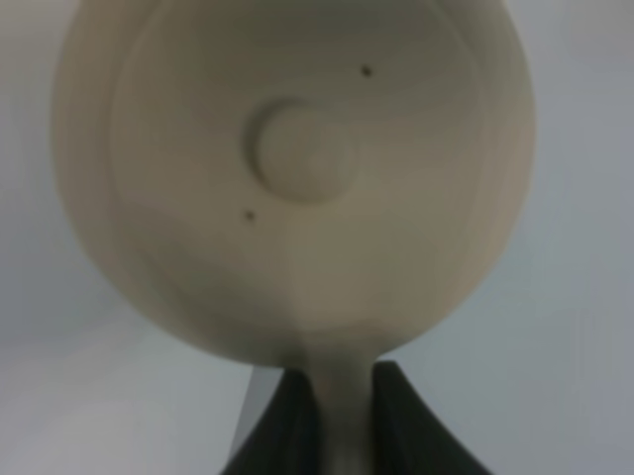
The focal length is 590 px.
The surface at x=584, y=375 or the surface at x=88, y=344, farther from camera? surface at x=584, y=375
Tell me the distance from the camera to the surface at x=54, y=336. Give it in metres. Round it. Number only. 0.21
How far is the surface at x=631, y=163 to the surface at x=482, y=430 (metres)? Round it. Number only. 0.16
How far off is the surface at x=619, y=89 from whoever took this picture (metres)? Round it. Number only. 0.29
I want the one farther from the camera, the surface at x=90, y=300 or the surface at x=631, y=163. surface at x=631, y=163
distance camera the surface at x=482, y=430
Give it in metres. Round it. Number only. 0.33
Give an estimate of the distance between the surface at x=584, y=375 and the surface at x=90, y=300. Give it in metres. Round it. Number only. 0.26
